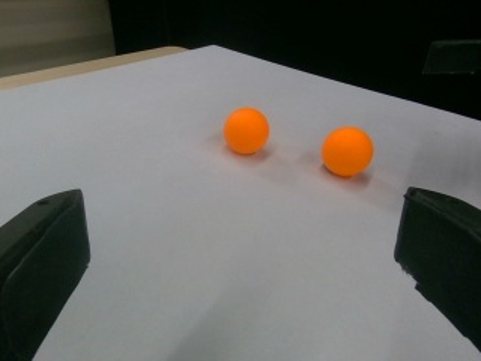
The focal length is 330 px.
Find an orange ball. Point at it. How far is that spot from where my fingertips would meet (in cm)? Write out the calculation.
Where the fingertips would meet: at (236, 202), depth ≈ 11.4 cm
Orange ball: at (245, 131), depth ≈ 27.1 cm
Ahead = object depth - fingertip depth = 27.1 - 11.4 = 15.7 cm
Right of the fingertips ≈ 2.1 cm
Down from the fingertips ≈ -4.8 cm
Total distance = √(ahead² + right² + down²) = √(15.7² + 2.1² + (-4.8)²) = 16.6 cm
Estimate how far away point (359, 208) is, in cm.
24.4
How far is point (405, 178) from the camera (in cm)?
28.6
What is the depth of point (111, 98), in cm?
36.5
